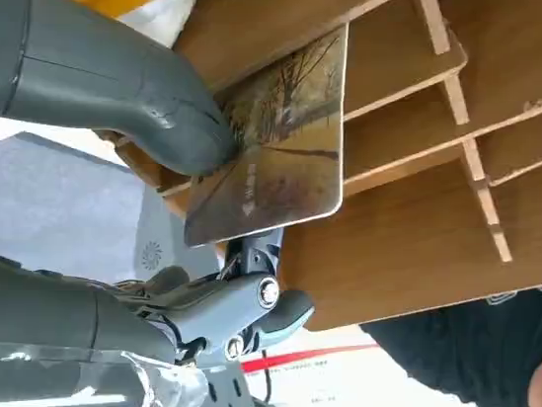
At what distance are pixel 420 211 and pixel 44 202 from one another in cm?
203.9

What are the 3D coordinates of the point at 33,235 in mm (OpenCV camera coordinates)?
(-1308, 177, 2213)

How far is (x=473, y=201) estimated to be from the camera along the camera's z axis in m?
0.212

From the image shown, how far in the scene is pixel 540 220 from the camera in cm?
19.8

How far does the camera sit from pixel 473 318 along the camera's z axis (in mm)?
745

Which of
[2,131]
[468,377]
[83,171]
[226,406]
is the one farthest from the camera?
[83,171]

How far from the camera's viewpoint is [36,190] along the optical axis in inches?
70.70

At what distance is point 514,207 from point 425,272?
48 millimetres

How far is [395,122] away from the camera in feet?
0.532

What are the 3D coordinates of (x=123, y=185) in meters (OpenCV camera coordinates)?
(-0.686, -0.086, 1.925)

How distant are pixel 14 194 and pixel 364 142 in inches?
79.24

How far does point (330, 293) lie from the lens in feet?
0.763

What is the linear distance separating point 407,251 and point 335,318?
5.0 centimetres

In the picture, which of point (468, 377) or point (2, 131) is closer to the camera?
point (2, 131)

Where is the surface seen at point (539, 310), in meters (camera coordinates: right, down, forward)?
(0.430, 0.173, 0.741)

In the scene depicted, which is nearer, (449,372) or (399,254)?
(399,254)

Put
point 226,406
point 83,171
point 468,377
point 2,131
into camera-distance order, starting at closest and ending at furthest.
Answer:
1. point 2,131
2. point 468,377
3. point 226,406
4. point 83,171

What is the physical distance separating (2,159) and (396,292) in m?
1.736

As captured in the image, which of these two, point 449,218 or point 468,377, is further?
point 468,377

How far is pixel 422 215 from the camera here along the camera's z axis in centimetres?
22.1

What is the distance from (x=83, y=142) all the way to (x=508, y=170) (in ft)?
0.781

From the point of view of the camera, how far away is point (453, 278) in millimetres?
207

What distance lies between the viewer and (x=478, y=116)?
0.146 metres
